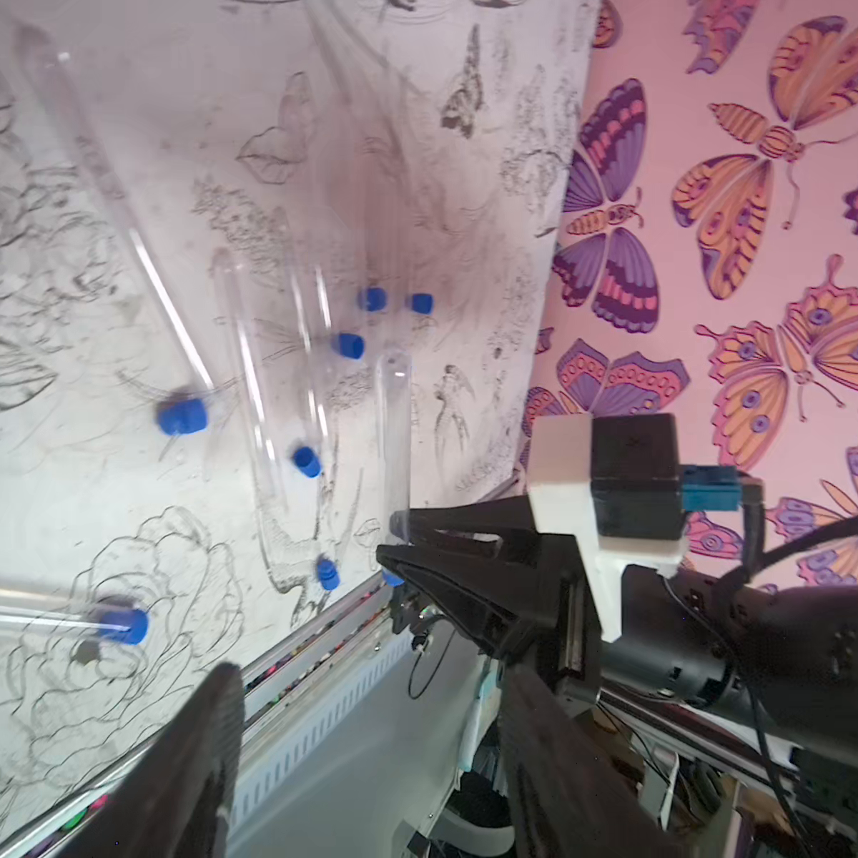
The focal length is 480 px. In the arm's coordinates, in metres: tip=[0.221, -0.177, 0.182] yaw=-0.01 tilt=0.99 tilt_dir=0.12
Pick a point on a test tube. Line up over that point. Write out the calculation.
Test tube: at (44, 61)
Where the gripper would land: (1, 468)
Error right in the picture ~ 0.043 m
Error up in the picture ~ 0.132 m
Picture right, in the arm's axes = (cos(yaw), sin(yaw)) = (cos(-0.01), sin(-0.01)) = (1.000, -0.010)
Picture up, in the arm's axes = (-sin(yaw), cos(yaw)) = (0.010, 1.000)
Move = error right * picture right + error up * picture up = 0.043 * (1.000, -0.010) + 0.132 * (0.010, 1.000) = (0.044, 0.132) m
New position = tip + move = (0.221, -0.177) + (0.044, 0.132) = (0.265, -0.045) m
Length of the move = sqrt(0.044**2 + 0.132**2) = 0.139 m
Already lined up (within 0.02 m)? 0.139 >= 0.02, so no
